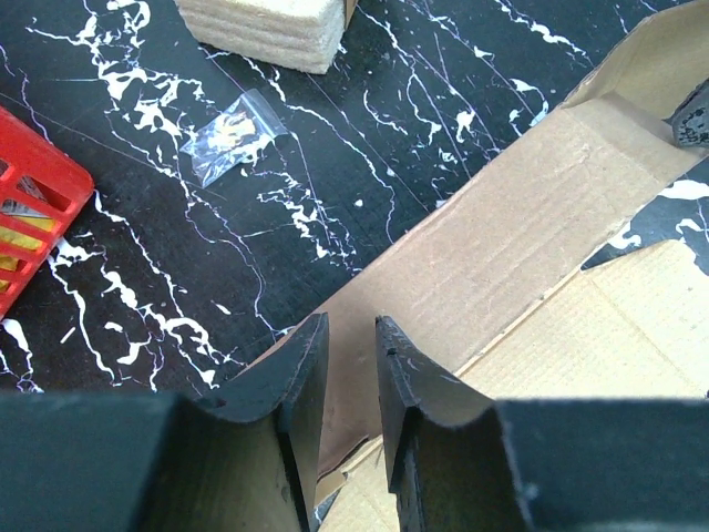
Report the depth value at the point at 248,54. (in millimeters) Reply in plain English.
The range from the camera to the point at 248,54 is 280 millimeters.
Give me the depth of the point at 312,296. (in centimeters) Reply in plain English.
The point at 312,296 sits 25.3 centimeters from the camera.
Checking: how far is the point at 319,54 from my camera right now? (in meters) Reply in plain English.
Seen from the camera, the point at 319,54 lies at a depth of 0.259 meters.
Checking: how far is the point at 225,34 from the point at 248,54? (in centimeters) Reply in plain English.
distance from the point at 225,34 to the point at 248,54 is roughly 1.8 centimeters
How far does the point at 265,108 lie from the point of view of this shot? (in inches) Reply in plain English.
The distance from the camera to the point at 265,108 is 10.8 inches.
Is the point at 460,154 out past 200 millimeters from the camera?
Yes
